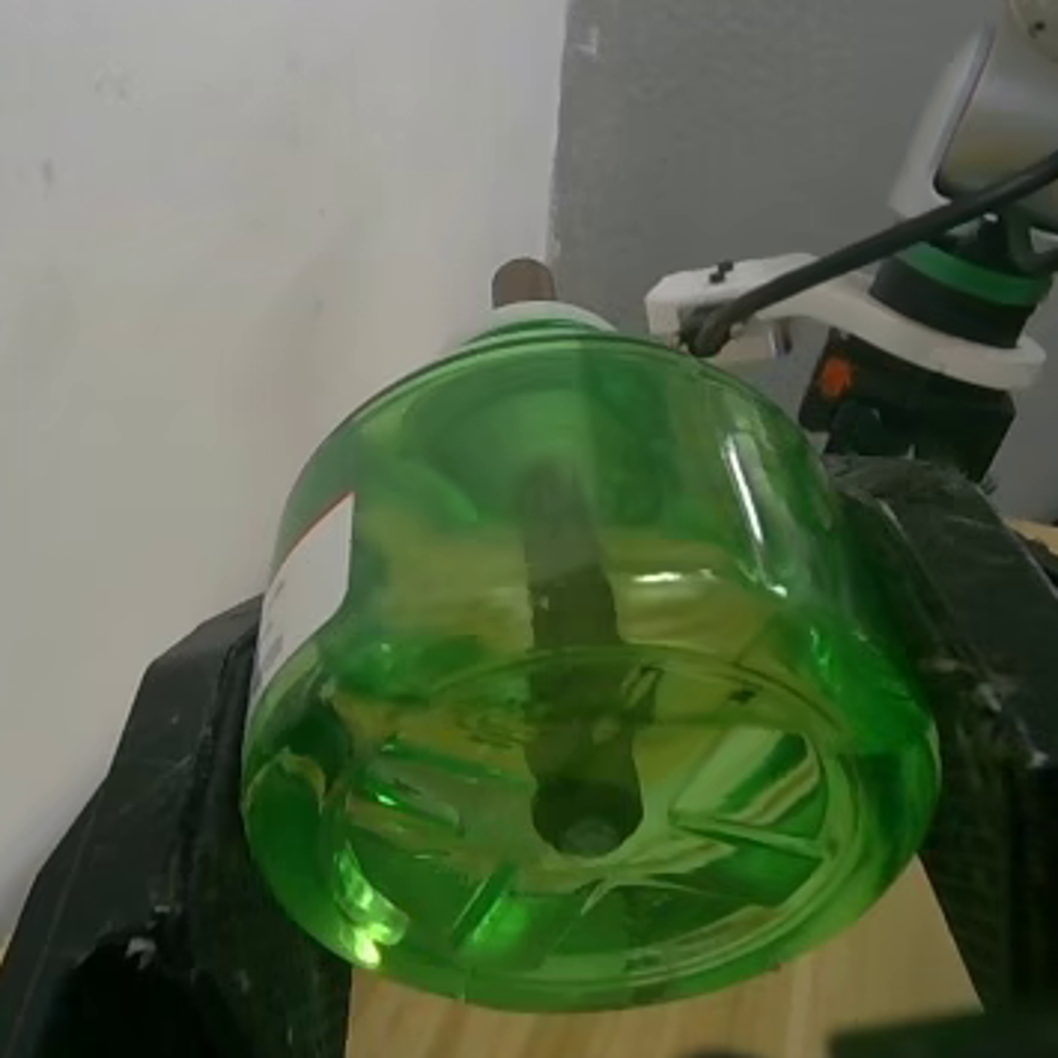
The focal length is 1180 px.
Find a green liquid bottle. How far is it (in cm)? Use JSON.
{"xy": [591, 728], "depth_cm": 7.2}
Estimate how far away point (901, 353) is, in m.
0.330
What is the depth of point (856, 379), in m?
0.342
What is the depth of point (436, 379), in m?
0.086
